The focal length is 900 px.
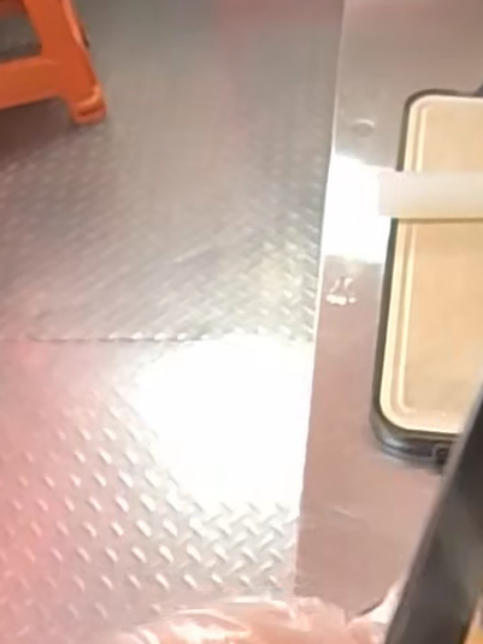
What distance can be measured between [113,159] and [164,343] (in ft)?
1.819

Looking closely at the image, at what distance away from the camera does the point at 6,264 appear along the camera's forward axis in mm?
1859

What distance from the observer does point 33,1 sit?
1828 mm

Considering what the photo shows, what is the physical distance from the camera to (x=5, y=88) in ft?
6.417

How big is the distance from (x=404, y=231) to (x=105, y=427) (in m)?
0.980

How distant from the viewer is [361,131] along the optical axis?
844 mm

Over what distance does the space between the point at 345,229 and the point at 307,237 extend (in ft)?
3.263

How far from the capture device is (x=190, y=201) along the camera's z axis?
1913mm

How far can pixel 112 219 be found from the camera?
1.911 meters

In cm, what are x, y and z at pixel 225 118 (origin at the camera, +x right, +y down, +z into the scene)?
(-3.5, -49.0, 214.8)

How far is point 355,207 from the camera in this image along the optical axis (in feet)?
2.469

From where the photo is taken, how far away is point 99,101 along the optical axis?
2.053 m

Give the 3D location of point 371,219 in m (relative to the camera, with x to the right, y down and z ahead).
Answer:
(0.110, -0.087, 0.747)

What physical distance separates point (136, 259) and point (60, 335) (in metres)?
0.211

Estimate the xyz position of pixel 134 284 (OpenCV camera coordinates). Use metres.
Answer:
(-0.201, -0.074, 1.746)

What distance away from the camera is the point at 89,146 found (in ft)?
6.759

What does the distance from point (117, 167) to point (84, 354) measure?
0.504 m
